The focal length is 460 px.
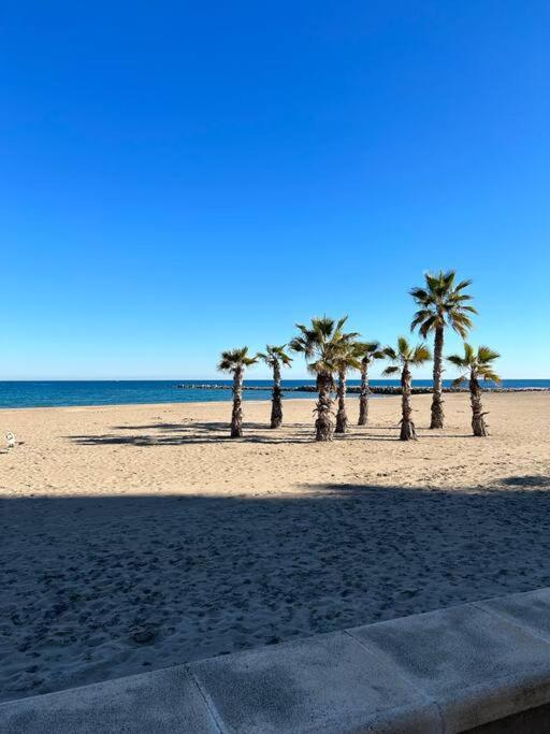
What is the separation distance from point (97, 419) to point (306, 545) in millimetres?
33621

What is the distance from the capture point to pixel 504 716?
2547 millimetres

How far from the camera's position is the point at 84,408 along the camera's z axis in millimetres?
51219

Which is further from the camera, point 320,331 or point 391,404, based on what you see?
point 391,404

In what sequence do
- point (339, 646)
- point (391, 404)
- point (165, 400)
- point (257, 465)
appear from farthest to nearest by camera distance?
point (165, 400) > point (391, 404) > point (257, 465) > point (339, 646)

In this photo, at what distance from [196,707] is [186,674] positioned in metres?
0.29

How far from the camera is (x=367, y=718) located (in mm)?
2277

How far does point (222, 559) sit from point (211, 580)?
0.85m

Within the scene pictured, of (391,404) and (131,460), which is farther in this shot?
(391,404)

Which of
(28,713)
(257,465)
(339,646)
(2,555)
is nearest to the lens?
(28,713)

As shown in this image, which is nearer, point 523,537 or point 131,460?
point 523,537

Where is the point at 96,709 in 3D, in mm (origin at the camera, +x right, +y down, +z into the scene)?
(-922, 1766, 2365)

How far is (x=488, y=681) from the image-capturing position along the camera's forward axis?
2.54 meters

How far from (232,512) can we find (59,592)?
14.3ft

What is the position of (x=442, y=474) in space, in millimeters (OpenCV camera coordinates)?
(5082, 3268, 13961)

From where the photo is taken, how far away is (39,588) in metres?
6.35

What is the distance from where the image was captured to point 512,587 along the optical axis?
6102mm

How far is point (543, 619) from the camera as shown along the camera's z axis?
10.6 ft

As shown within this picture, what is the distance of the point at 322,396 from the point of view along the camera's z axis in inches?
882

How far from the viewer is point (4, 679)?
4312 mm

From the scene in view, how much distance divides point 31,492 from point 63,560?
18.8 ft

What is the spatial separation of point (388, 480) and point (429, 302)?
1635 cm

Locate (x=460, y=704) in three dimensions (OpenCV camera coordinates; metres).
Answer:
(0.97, 1.77, 2.41)
